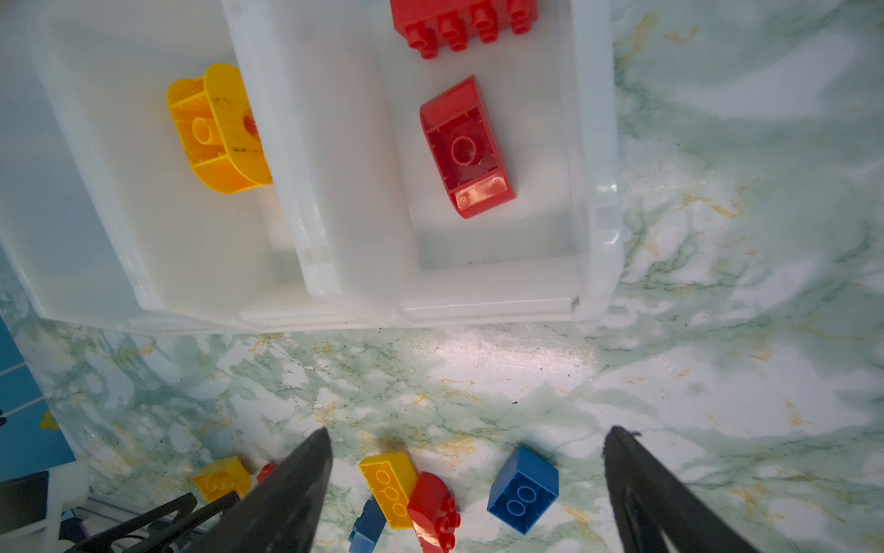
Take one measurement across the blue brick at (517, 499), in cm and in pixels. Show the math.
Physical size ≈ 5.4 cm
Edge pixels: (503, 521), (544, 461)
Size in the image = sqrt((544 - 503)^2 + (521 - 461)^2) = 73 px
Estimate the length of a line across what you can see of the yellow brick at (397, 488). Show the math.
Physical size ≈ 3.9 cm
Edge pixels: (376, 499), (417, 478)
Size in the image = sqrt((417 - 376)^2 + (499 - 478)^2) = 46 px
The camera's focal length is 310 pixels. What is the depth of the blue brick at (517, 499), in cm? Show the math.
Distance from the camera = focal length * physical size / size in the image = 310 * 5.4 / 73 = 22.9 cm
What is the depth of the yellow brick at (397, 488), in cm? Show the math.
Distance from the camera = focal length * physical size / size in the image = 310 * 3.9 / 46 = 26.3 cm
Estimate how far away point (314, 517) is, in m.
0.084
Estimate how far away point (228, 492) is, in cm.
32.0
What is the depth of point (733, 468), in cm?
19.2
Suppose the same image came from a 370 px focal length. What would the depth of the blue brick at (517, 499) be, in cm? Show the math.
Distance from the camera = focal length * physical size / size in the image = 370 * 5.4 / 73 = 27.4 cm
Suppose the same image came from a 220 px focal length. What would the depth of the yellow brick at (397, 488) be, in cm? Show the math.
Distance from the camera = focal length * physical size / size in the image = 220 * 3.9 / 46 = 18.7 cm
